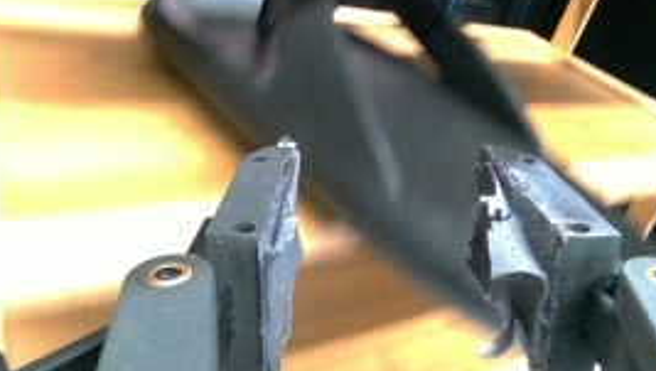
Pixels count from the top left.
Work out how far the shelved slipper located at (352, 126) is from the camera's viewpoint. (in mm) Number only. 173
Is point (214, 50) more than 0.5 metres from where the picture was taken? No
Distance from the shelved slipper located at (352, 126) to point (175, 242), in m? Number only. 0.065
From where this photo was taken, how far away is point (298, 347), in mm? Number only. 365
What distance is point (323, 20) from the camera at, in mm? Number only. 201
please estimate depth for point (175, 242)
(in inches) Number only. 6.0
